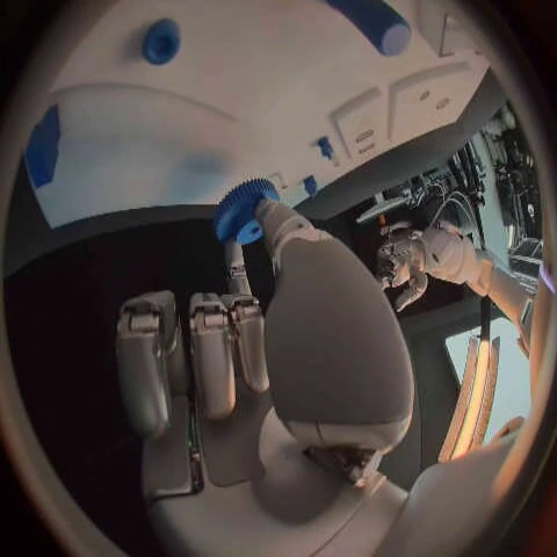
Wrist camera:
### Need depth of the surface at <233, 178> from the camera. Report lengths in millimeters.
160 mm

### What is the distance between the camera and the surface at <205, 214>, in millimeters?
210 mm

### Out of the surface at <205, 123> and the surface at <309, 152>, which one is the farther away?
The surface at <309, 152>

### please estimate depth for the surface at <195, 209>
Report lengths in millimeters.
186 mm

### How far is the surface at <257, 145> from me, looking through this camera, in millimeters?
126 mm

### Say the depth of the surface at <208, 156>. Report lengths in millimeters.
112 mm

